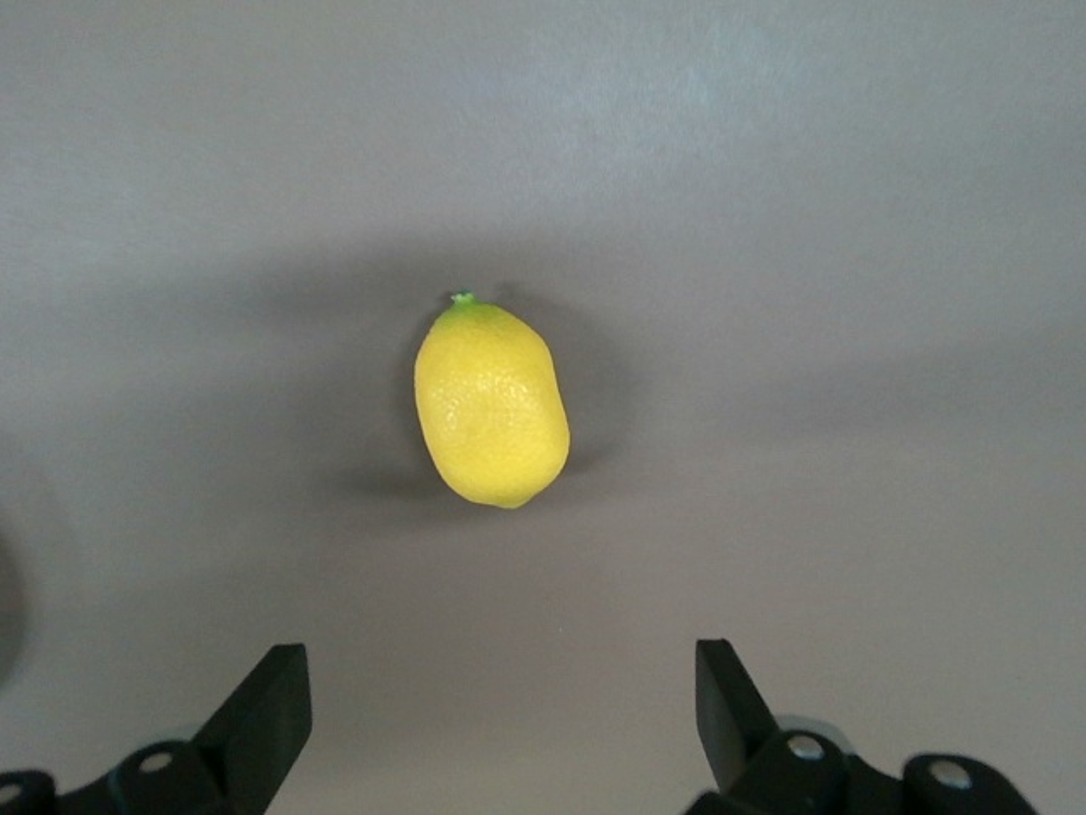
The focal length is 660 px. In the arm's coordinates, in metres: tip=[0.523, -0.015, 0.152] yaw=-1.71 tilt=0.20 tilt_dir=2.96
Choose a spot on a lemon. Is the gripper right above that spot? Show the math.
Lemon: at (487, 399)
Spot straight below the gripper: (518, 480)
Error right in the image ≈ -0.011 m
Error up in the image ≈ 0.035 m
Image right, in the arm's axes = (cos(yaw), sin(yaw)) = (cos(-1.71), sin(-1.71)) = (-0.139, -0.990)
Image up, in the arm's axes = (-sin(yaw), cos(yaw)) = (0.990, -0.139)
Move = error right * image right + error up * image up = -0.011 * (-0.139, -0.990) + 0.035 * (0.990, -0.139) = (0.036, 0.006) m
Target = tip + move = (0.523, -0.015) + (0.036, 0.006) = (0.559, -0.009) m
Length of the move = sqrt(0.036^2 + 0.006^2) = 0.036 m
Lined up (within 0.02 m)? 0.036 >= 0.02, so no
